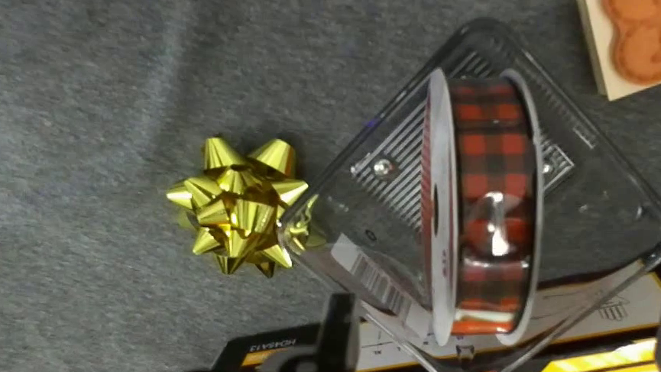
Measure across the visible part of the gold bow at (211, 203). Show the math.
Actual size: about 5.1 cm
Opposite edges: (170, 200), (285, 209)
Size in the image = sqrt((285 - 170)^2 + (209 - 200)^2) = 115 px
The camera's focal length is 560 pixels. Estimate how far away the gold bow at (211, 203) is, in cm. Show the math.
Distance = focal length * actual size / size in the image = 560 * 5.1 / 115 = 24.8 cm
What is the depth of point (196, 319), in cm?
30.1
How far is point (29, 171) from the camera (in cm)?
26.6
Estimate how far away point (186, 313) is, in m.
0.30
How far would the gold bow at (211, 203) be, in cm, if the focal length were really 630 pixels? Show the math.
Distance = focal length * actual size / size in the image = 630 * 5.1 / 115 = 27.9 cm
